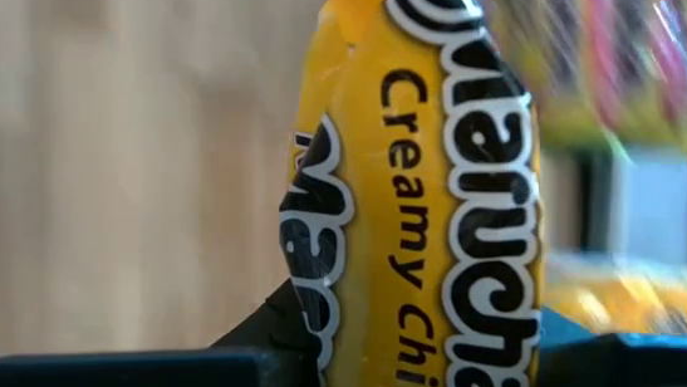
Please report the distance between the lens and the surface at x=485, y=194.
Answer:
5.2 centimeters
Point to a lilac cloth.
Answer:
Not in the image
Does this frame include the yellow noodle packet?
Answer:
Yes
